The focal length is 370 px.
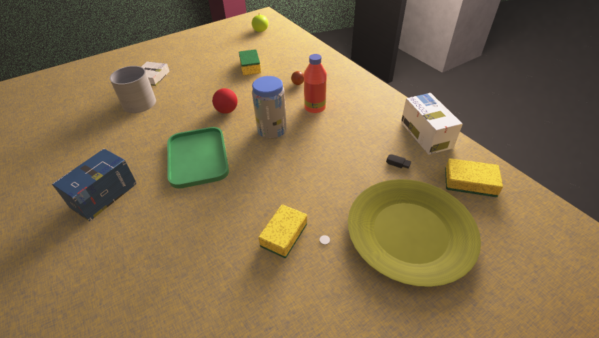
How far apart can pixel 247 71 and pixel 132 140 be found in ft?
1.28

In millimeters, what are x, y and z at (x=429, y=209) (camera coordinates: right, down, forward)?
(260, 81, 733)

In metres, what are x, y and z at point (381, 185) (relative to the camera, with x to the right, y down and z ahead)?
(0.170, 0.035, 0.762)

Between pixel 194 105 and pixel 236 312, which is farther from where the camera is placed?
pixel 194 105

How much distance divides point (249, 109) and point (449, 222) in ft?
1.88

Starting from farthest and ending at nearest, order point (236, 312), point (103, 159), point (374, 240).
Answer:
point (103, 159) → point (374, 240) → point (236, 312)

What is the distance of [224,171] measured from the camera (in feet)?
2.66

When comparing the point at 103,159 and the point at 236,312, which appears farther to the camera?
the point at 103,159

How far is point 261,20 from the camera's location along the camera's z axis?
4.186 feet

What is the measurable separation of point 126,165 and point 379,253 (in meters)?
0.54

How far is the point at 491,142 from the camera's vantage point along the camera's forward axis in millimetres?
2260

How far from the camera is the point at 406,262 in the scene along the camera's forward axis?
0.65 metres

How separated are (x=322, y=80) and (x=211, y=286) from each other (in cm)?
54.7

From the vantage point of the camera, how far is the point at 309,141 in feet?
2.93

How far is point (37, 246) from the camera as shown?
70.1 cm

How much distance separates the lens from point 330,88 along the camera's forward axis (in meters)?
1.05

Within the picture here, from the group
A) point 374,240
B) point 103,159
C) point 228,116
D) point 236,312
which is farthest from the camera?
point 228,116

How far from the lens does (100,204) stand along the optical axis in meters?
0.74

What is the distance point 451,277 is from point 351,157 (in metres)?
0.34

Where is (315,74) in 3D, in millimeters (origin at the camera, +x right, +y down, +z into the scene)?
(40, -231, 896)

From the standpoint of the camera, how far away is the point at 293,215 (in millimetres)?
697

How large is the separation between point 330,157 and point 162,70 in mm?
611

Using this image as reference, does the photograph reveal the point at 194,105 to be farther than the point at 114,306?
Yes
